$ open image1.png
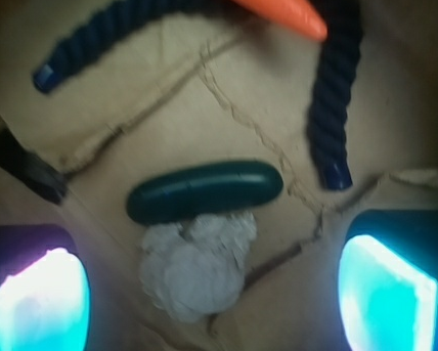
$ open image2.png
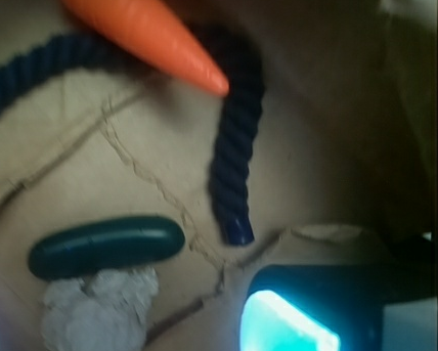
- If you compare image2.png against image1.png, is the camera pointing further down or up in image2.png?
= up
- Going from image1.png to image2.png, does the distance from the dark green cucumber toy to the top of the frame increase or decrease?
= increase
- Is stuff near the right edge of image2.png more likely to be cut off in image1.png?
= yes
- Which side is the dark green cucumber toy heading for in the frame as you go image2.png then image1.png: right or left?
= right
